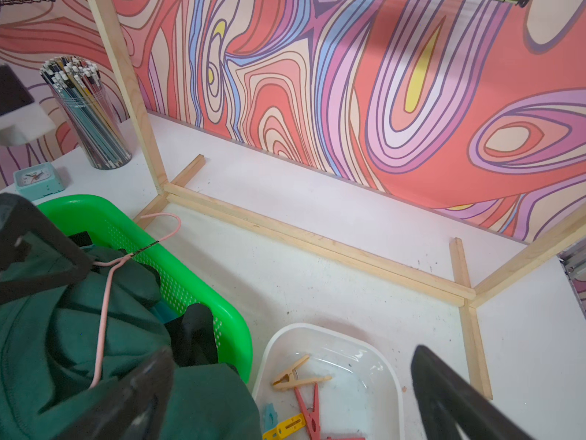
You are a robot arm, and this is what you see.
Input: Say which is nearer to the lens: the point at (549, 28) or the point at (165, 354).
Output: the point at (165, 354)
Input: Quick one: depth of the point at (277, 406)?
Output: approximately 31.5 cm
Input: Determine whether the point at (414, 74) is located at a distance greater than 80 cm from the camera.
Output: nope
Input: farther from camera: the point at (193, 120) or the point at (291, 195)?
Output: the point at (193, 120)
